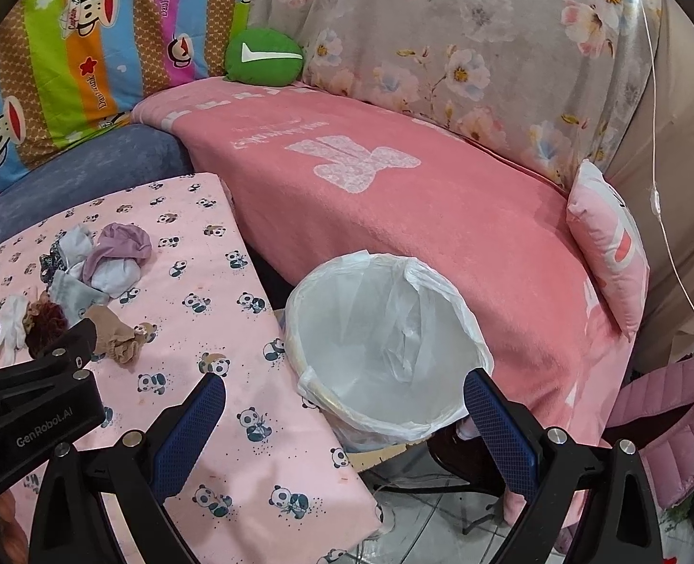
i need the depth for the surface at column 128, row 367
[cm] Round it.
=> about 25 centimetres
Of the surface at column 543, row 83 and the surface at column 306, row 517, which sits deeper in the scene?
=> the surface at column 543, row 83
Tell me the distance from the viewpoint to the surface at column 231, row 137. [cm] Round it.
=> about 57 centimetres
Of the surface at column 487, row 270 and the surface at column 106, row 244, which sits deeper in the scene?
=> the surface at column 487, row 270
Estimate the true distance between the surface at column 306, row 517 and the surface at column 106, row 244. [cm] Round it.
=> about 37 centimetres
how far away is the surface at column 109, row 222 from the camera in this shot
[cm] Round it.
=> about 39 centimetres
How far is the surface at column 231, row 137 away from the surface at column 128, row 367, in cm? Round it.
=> about 53 centimetres
